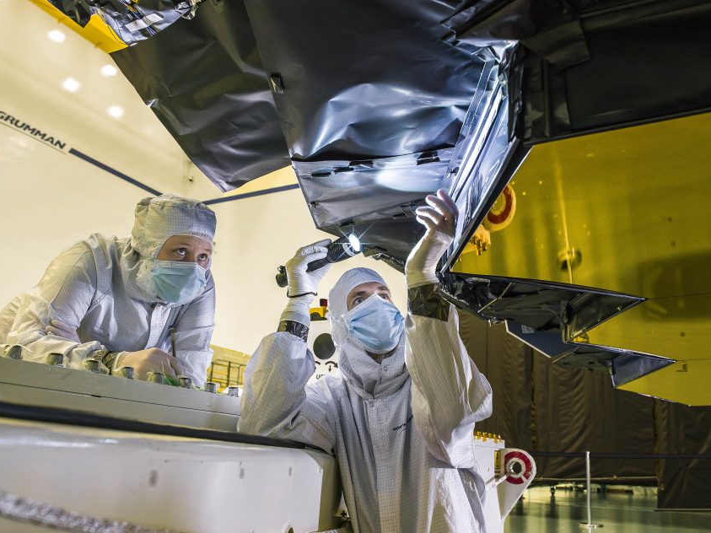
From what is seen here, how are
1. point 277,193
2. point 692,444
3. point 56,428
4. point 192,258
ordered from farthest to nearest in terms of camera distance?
point 277,193, point 692,444, point 192,258, point 56,428

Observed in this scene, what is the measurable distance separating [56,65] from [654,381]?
7215 mm

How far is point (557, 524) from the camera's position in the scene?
537 cm

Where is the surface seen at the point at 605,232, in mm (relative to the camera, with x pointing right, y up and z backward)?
(536, 73, -1297)

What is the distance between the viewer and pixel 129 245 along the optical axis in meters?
2.53

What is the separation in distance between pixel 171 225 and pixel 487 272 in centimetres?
145

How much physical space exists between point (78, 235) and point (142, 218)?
16.7 ft

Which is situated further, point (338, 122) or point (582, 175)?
point (338, 122)

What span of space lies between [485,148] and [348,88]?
35 centimetres

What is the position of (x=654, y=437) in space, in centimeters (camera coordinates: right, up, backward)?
(362, -207, -732)

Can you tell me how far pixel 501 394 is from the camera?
8165 millimetres

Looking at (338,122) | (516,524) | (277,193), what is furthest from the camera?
(277,193)

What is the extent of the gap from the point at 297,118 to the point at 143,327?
1.38 metres

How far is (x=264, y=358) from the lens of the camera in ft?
6.18

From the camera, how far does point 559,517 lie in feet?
20.2

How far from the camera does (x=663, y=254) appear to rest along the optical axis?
4.38ft

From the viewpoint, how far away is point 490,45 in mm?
1154

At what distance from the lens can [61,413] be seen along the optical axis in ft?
2.15

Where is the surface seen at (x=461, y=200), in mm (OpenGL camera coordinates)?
(274, 171, -1558)

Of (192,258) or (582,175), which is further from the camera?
(192,258)

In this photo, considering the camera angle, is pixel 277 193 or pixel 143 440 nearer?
pixel 143 440

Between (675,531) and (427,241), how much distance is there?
4636mm

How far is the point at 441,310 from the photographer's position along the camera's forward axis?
157 cm
